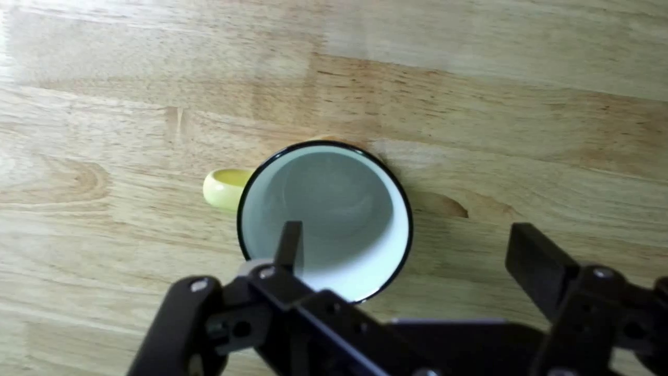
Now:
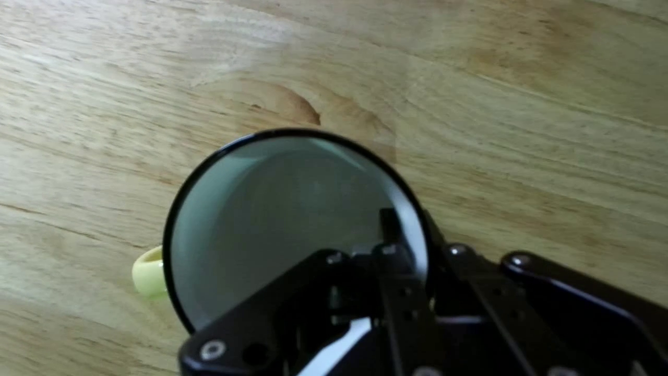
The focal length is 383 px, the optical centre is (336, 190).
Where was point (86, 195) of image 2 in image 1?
hidden
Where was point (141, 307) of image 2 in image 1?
hidden
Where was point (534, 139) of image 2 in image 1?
[634, 209]
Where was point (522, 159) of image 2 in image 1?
[624, 224]
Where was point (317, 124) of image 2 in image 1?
[466, 217]
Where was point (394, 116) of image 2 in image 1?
[525, 204]
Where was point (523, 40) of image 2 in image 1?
[624, 139]
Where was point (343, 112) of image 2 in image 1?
[485, 206]
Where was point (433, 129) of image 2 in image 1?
[555, 210]
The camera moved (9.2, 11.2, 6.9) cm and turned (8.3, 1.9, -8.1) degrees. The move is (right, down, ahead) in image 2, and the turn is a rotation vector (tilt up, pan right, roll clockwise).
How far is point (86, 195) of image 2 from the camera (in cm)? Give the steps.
Match in image 1: hidden, so can't triangulate
Depth ≈ 22.9 cm
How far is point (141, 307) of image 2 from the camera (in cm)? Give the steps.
Match in image 1: hidden, so can't triangulate
Depth ≈ 23.4 cm
